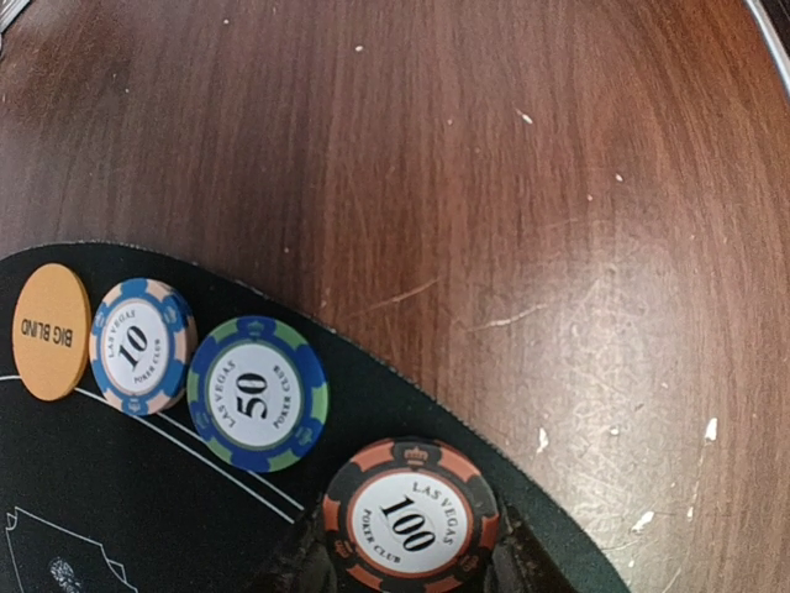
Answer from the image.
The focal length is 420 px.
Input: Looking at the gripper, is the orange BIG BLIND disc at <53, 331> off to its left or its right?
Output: Left.
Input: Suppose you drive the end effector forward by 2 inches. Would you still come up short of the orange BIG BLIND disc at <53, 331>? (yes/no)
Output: No.
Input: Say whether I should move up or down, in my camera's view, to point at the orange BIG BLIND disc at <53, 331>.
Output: Up.
